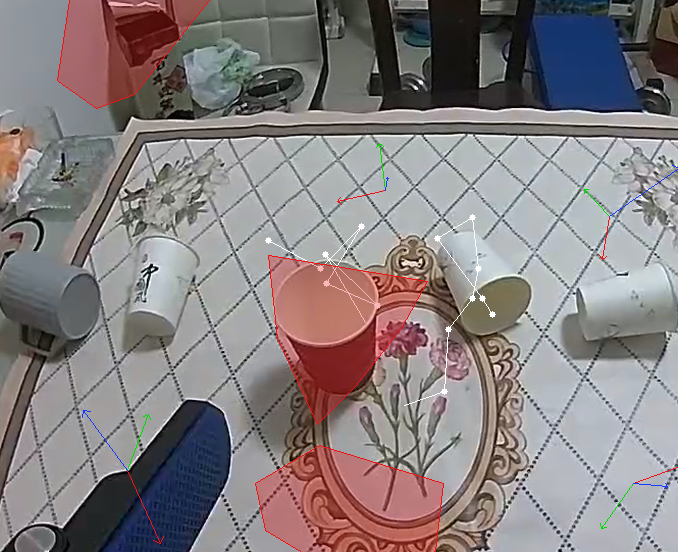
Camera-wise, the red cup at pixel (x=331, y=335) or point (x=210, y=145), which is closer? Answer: Should be the red cup at pixel (x=331, y=335).
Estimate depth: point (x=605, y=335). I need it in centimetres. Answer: Point (x=605, y=335) sits about 55.1 centimetres away.
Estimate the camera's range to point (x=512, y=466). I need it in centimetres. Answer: Approximately 51.0 centimetres.
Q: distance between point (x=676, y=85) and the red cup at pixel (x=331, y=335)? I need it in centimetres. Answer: Straight line: 207.2 centimetres.
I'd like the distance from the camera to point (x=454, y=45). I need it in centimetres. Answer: I'd say 135.6 centimetres.
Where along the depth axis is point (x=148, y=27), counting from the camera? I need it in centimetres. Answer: 122.0 centimetres, roughly.
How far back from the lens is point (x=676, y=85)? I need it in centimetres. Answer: It's 200.3 centimetres away.
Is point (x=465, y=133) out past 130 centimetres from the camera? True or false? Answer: False.
